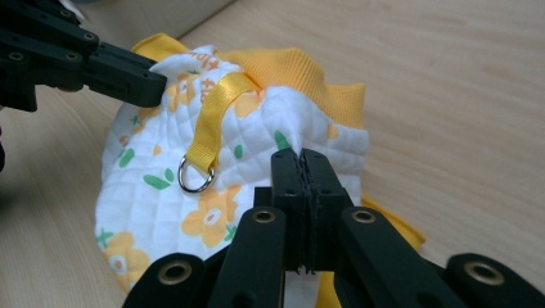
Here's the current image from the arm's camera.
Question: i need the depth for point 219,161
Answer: 112 millimeters

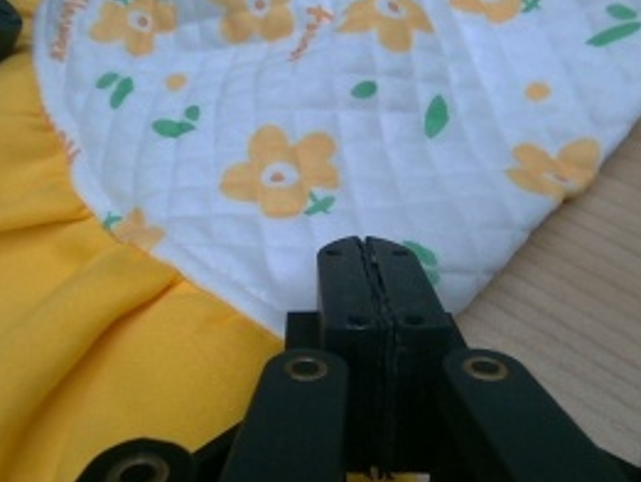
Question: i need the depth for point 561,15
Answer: 161 millimeters

